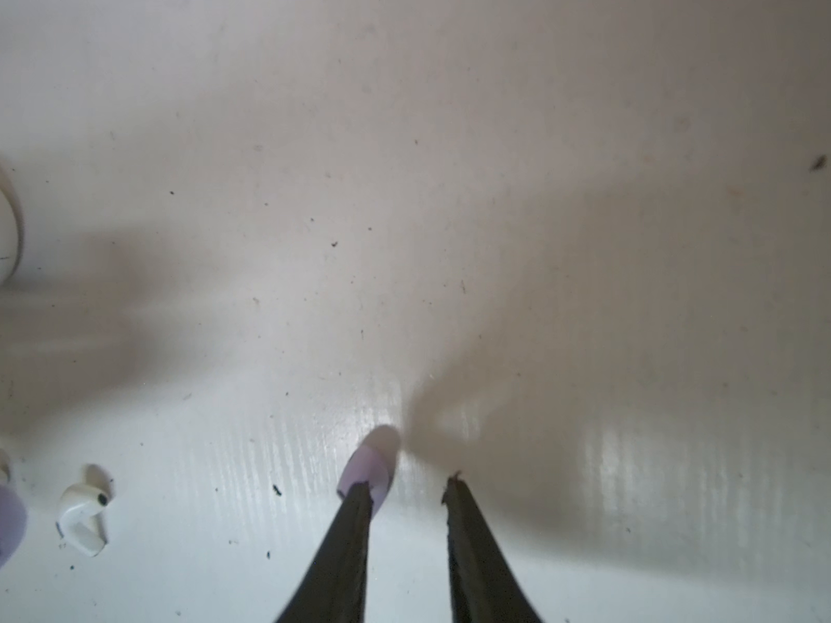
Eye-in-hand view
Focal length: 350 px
Pushing the white earbud at (79, 518) leftward: does that bring it nearer the image centre?
no
Numbering them 1 and 2 from the right in this photo, which gets number 1, the lavender earbud at (370, 458) or the white earbud at (79, 518)?
the lavender earbud
